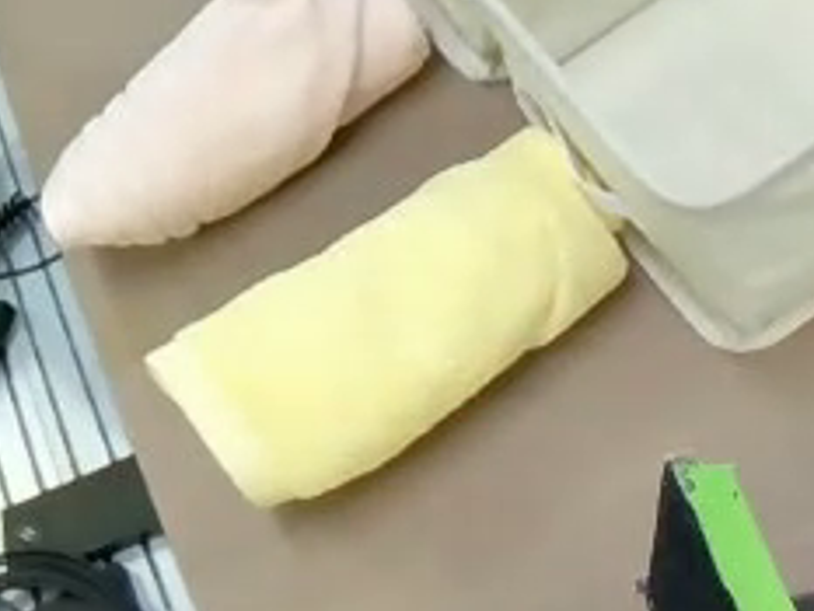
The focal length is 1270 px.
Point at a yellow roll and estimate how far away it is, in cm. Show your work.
Pixel: (358, 347)
Endpoints: (208, 443), (591, 206)
Apparent span = √((591 - 208)² + (443 - 206)²) = 450 px
Physical span ≈ 20.8 cm
Depth = focal length × physical span / apparent span = 1270 × 20.8 / 450 = 58.7 cm
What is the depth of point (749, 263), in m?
0.51
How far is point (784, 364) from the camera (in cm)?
55.7
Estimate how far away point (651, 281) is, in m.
0.61
